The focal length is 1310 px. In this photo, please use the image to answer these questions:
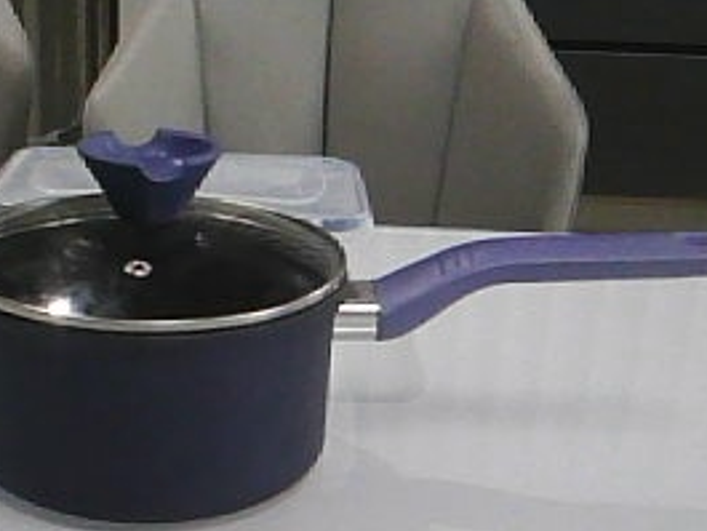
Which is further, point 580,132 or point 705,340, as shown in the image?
point 580,132

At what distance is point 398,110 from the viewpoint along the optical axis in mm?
1358

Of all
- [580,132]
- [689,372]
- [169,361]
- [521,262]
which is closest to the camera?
[169,361]

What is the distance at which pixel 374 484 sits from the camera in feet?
1.874

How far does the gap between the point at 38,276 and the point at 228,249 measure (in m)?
0.082

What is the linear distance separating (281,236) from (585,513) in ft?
0.576

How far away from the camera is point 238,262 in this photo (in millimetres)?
555

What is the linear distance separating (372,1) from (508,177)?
0.233 m

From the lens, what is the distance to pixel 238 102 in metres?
1.348

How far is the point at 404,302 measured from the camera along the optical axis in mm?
578

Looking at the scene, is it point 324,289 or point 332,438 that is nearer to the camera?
point 324,289

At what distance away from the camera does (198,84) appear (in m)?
1.332

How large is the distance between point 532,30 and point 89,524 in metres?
0.919

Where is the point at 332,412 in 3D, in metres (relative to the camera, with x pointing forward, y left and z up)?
(0.636, 0.010, -0.071)

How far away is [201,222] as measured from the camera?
1.908 feet

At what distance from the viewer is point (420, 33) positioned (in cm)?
135.2

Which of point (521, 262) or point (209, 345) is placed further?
point (521, 262)

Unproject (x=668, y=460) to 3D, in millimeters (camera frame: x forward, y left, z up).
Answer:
(619, -141, -89)

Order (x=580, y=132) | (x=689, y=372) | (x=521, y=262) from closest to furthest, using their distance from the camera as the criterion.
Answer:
(x=521, y=262) → (x=689, y=372) → (x=580, y=132)

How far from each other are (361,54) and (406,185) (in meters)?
0.141

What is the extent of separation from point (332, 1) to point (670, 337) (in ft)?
2.347

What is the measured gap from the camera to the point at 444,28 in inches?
53.06

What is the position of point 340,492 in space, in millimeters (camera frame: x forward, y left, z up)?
(561, 6, -97)
